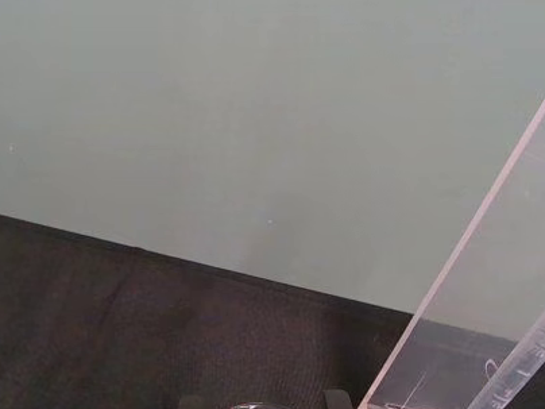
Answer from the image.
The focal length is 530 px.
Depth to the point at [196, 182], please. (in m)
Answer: 0.609 metres.
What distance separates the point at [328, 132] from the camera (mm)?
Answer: 559 millimetres.
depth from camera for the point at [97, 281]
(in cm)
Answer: 26.2 centimetres.
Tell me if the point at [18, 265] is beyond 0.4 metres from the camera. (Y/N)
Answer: N.
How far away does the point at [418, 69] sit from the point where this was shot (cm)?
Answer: 51.1 centimetres.
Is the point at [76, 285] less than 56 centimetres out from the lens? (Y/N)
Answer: Y.
